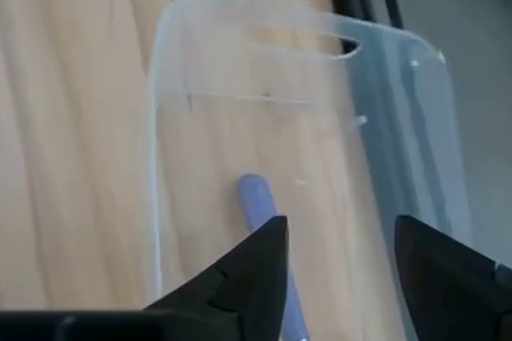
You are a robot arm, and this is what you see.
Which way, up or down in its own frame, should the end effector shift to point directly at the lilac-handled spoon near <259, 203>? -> down
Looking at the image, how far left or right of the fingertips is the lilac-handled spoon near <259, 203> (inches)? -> 1.5 to the left
